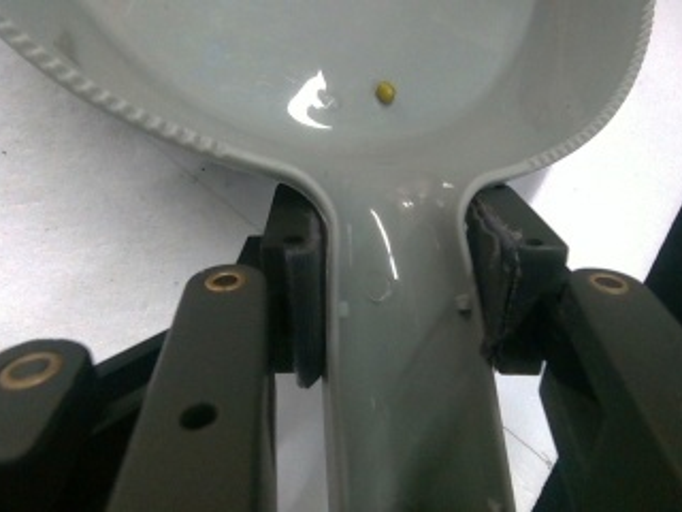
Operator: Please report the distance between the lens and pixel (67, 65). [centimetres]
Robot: 7.8 cm
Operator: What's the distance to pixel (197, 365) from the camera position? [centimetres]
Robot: 6.1 cm
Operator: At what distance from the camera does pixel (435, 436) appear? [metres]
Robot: 0.080 m
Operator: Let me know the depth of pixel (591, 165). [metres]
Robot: 0.151 m
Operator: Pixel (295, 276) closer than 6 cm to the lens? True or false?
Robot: False
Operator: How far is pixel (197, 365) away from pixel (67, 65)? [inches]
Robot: 2.2 in
